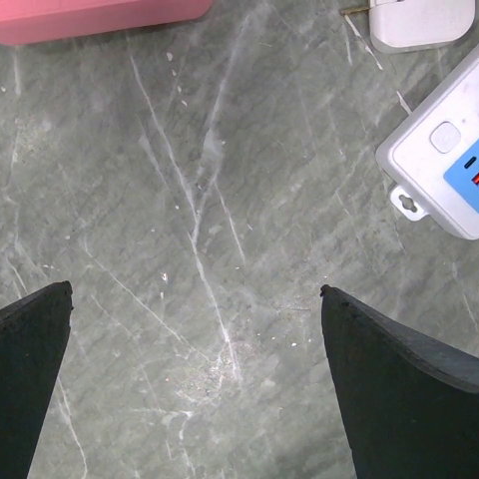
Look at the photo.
Prompt: which direction does the white adapter @ column 414, row 24 need to go to line up with the gripper, right or left as seen in the picture?
Response: left

Prompt: Alignment check: must the white power strip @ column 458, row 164 move left or right in the picture to be in line with the fixed gripper?
Response: left

Prompt: On screen, relative to the white power strip, is the pink adapter @ column 18, row 22 up or down?
Response: up

Prompt: Is the gripper located left or right of the pink adapter @ column 18, row 22 in the camera view?
Response: right

Prompt: The white power strip remains still. In the picture, must the white adapter @ column 414, row 24 travel down or up to get to it?
Response: down

